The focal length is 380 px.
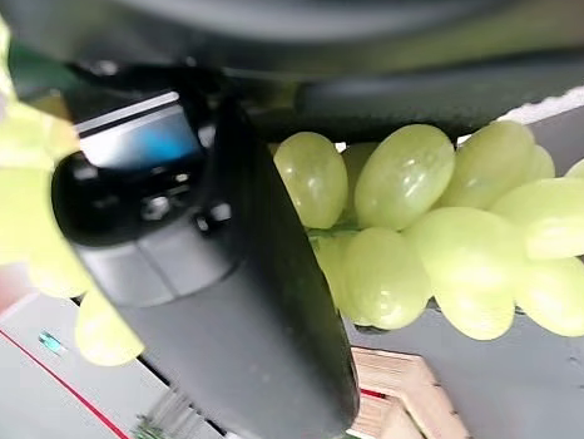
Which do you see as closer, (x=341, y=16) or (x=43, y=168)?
(x=341, y=16)

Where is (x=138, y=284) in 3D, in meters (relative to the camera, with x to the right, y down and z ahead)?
(-0.022, 0.009, 0.055)

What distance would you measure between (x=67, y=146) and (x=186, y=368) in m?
0.062

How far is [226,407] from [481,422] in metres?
0.607

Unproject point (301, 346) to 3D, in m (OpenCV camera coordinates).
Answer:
(0.002, 0.025, 0.071)

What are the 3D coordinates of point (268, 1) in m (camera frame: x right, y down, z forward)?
(-0.003, -0.024, 0.046)

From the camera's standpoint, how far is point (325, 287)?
8.2cm

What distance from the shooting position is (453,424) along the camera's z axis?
54.6 centimetres

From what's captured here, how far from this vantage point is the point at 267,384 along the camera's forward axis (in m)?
0.071

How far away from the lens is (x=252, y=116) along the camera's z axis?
0.253 ft

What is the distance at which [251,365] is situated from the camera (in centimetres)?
6.7

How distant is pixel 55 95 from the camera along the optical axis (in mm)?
56

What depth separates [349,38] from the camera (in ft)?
0.167

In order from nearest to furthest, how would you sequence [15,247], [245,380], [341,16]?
[341,16] → [245,380] → [15,247]

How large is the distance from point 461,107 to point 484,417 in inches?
23.42

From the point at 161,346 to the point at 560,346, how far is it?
0.434 meters

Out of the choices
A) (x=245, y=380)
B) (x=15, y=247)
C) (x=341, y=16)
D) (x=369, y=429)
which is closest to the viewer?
(x=341, y=16)

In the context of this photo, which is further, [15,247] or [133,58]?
[15,247]

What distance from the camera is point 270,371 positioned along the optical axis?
6.9 centimetres

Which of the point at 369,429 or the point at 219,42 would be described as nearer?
the point at 219,42

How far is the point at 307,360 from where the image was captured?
73mm

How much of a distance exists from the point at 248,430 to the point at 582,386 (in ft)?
1.505

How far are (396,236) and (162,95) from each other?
0.199 ft
